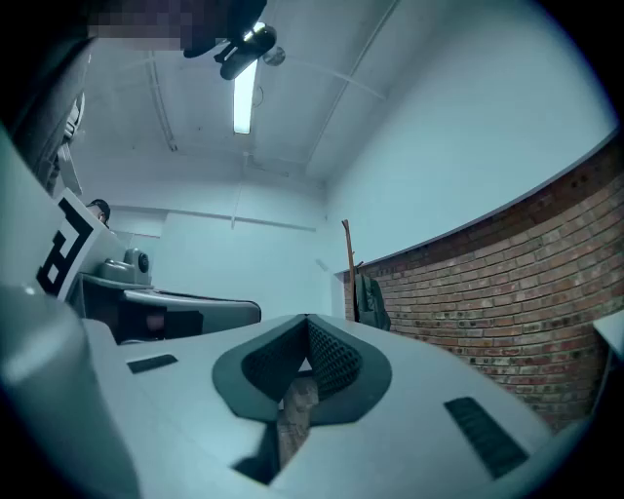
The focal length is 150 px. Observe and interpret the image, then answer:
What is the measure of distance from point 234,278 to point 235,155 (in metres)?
1.960

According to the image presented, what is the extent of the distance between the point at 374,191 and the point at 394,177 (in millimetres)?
266

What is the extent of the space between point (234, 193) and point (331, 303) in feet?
6.934

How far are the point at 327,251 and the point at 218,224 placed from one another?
1603 millimetres

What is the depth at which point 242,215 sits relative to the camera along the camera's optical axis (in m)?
1.966

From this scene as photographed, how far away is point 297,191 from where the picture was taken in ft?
7.878

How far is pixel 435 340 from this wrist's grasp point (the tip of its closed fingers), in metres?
1.291

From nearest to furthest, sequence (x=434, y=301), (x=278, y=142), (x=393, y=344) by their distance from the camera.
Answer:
(x=393, y=344), (x=434, y=301), (x=278, y=142)

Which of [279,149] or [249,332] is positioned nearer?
[249,332]

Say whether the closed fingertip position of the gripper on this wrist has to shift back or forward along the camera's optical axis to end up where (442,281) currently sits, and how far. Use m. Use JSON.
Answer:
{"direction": "forward", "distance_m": 0.717}

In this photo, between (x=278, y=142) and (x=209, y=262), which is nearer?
(x=209, y=262)

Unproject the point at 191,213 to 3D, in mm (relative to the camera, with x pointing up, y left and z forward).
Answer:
(415, 1675, 1736)

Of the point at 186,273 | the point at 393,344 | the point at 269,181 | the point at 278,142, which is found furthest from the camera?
the point at 269,181

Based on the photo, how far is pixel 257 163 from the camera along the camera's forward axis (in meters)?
2.252

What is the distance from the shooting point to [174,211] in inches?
64.36

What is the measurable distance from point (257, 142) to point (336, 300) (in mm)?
2563

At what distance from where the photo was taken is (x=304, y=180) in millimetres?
2509

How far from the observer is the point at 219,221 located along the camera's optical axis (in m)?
1.852

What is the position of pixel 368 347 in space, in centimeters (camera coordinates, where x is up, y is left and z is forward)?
(-5.1, -2.8, 6.2)

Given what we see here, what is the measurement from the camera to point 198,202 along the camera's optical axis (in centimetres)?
179.6

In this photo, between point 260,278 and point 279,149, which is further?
point 279,149

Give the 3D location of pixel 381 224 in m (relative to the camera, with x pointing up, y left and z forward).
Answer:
(0.175, -0.653, 1.292)

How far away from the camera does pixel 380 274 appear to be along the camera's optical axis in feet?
4.630

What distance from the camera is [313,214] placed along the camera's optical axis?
7.750 feet

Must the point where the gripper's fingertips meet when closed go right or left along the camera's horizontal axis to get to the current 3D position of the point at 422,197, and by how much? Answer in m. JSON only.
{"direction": "right", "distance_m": 0.812}

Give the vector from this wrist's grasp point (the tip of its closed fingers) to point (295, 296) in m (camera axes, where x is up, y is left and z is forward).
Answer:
(-0.651, 0.193, 1.783)

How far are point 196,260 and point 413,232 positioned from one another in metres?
2.316
